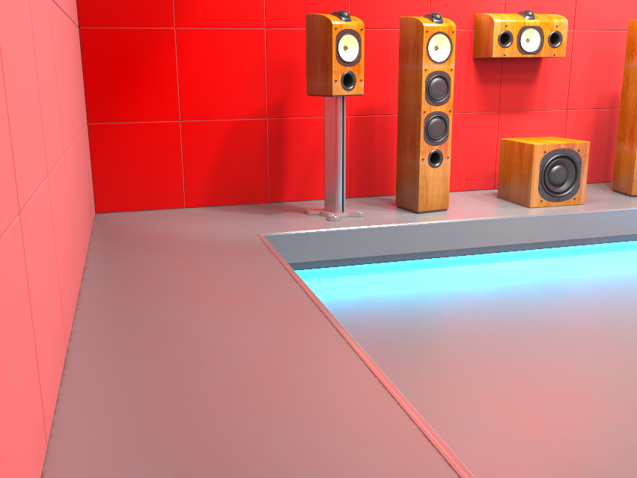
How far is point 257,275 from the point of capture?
2.55m

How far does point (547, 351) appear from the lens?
8.05 feet

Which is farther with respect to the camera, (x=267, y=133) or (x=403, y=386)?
(x=267, y=133)

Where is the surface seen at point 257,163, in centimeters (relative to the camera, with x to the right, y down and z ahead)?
(-36, -44, 389)

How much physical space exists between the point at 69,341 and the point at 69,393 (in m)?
0.34

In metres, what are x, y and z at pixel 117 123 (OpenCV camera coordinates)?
(-1.10, -0.63, 3.63)

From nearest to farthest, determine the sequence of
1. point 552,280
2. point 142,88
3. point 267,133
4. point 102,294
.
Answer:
point 102,294 → point 552,280 → point 142,88 → point 267,133

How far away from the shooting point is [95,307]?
2.21 metres

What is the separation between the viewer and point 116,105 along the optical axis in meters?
3.61

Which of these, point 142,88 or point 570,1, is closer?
point 142,88

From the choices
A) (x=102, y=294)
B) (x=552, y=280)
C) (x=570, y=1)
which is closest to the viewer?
(x=102, y=294)

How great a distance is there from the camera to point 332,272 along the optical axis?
3.44 meters

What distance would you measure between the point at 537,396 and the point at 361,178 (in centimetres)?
220

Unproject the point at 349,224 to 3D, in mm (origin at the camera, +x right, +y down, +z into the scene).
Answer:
(161, -77, 3407)

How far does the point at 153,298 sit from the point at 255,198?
171cm

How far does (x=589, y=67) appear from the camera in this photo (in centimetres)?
435

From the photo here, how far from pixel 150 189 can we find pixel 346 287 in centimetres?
133

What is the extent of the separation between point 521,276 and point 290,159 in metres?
1.48

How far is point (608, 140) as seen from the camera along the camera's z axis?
4.52m

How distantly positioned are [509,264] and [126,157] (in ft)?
7.14

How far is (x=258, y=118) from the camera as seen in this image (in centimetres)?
384

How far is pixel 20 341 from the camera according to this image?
116 cm

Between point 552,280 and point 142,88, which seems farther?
point 142,88
